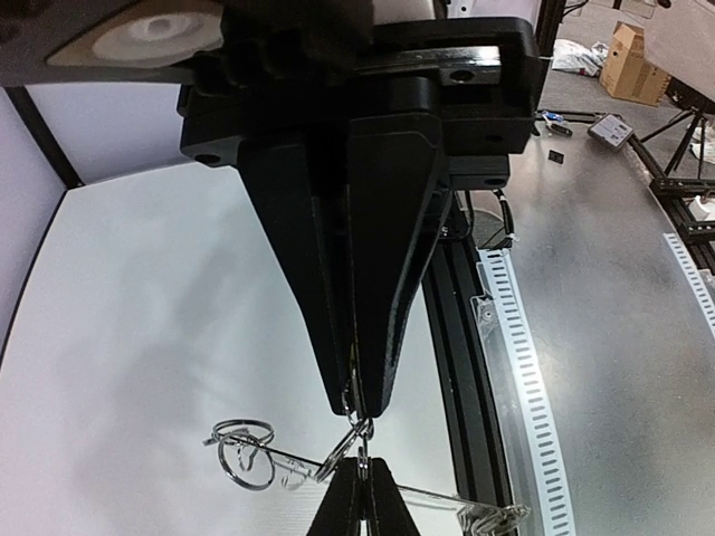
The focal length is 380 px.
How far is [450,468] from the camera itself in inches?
14.40

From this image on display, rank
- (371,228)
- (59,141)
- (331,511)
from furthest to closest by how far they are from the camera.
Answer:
1. (59,141)
2. (371,228)
3. (331,511)

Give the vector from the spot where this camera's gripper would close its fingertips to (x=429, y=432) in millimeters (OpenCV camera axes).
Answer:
(86, 126, 299)

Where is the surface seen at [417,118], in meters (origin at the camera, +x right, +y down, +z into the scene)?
(0.015, -0.032, 0.077)

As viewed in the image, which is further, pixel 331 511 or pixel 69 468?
pixel 69 468

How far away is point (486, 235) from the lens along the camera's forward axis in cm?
53.8

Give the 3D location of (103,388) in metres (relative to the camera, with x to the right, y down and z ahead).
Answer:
(-0.339, 0.163, 0.436)

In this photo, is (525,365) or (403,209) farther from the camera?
(525,365)

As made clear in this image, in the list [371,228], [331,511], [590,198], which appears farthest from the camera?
[590,198]

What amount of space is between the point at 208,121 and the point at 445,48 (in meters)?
0.06

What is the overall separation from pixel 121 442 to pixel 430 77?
0.51 metres

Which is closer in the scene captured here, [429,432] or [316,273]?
[316,273]

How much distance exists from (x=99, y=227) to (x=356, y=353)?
0.70 m

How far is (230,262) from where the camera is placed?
0.54 metres

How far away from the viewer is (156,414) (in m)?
0.42

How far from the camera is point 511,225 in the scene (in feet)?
1.76

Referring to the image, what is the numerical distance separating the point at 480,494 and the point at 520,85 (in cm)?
40.1

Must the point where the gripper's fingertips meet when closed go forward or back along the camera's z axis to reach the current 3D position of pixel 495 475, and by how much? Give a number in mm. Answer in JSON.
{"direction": "forward", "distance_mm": 263}

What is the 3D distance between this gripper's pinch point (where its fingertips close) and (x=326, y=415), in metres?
0.34

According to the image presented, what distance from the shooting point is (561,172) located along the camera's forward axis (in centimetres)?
60.8

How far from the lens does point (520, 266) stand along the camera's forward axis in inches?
19.81

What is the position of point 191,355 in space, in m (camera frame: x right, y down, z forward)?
(-0.204, 0.111, 0.460)

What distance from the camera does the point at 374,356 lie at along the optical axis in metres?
0.10

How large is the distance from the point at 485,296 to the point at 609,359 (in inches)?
7.61

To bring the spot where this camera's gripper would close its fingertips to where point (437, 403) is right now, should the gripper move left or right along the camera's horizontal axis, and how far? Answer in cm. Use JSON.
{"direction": "right", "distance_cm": 9.7}

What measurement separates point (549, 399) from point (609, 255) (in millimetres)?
265

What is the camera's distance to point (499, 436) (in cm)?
37.9
